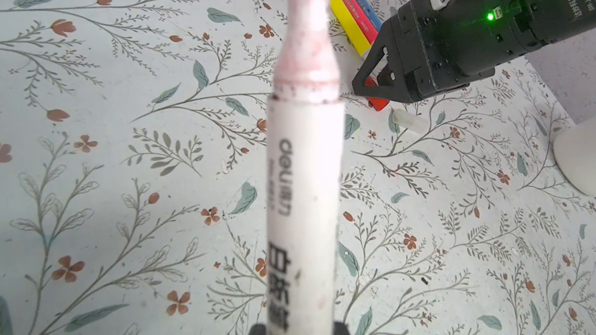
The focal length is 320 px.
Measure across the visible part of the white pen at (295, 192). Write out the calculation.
Physical span ≈ 1.4 cm
Edge pixels: (268, 192), (339, 193)
Apparent span = √((339 - 268)² + (193 - 192)²) = 71 px
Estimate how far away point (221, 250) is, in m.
0.216
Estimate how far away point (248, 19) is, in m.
0.327
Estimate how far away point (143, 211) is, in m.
0.208
